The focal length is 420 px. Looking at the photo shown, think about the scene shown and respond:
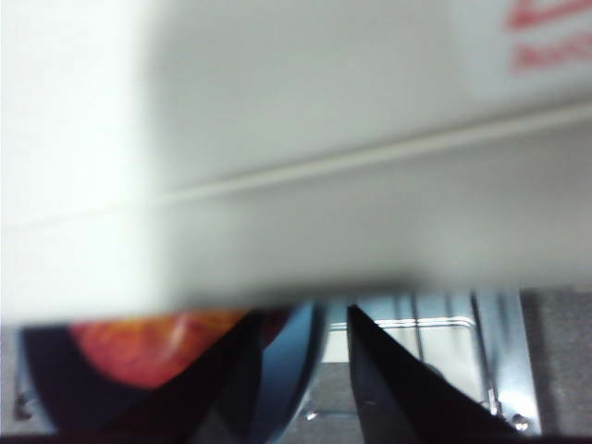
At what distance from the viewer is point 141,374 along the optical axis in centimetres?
13.2

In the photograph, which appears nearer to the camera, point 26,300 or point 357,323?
point 357,323

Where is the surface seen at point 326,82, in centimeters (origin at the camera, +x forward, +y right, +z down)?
(9.8, 0.5, -3.3)

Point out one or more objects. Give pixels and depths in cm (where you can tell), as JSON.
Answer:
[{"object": "bowl", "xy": [305, 361]}, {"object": "apple", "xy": [157, 347], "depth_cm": 13.1}]

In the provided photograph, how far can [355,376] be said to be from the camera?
0.108 meters

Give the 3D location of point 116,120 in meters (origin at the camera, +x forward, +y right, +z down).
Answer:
(0.117, -0.052, -0.028)

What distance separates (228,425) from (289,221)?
0.047 m

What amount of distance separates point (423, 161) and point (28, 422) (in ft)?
1.294

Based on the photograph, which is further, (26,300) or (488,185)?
(26,300)

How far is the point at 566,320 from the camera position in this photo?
198mm

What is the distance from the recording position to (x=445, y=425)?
6.7cm

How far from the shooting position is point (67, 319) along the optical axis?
12.6cm

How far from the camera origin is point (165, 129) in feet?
0.368

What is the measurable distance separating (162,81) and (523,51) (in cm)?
8.7

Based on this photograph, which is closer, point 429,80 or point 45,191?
point 429,80

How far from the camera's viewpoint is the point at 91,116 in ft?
0.391

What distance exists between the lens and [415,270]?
97 mm

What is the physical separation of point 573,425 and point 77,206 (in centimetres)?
22.5
